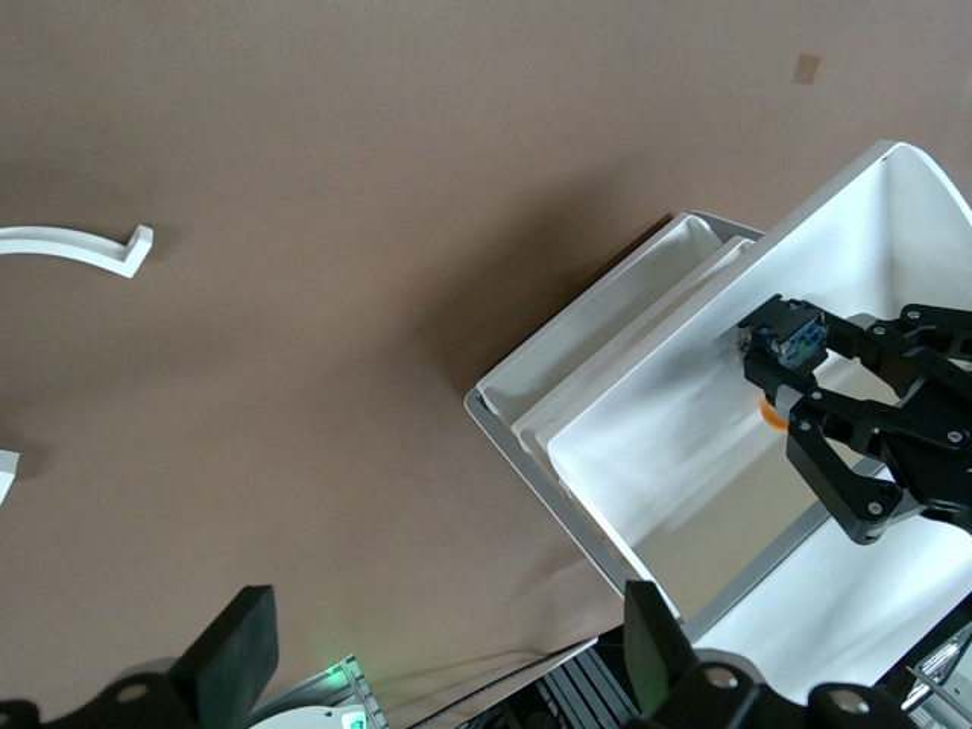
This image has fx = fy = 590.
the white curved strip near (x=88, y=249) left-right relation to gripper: left
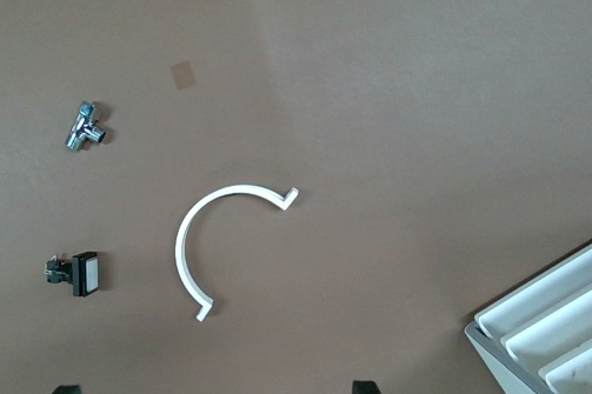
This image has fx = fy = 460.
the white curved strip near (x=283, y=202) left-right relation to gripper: right
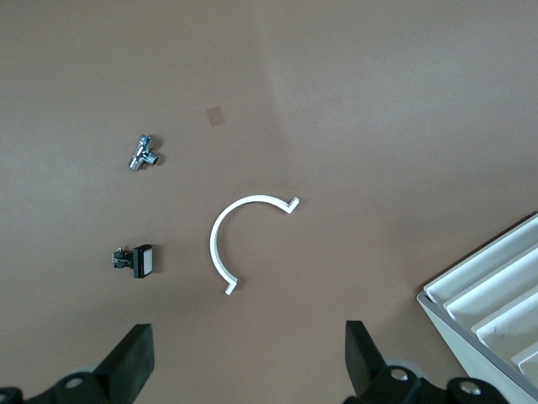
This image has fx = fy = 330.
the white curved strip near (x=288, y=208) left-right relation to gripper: right
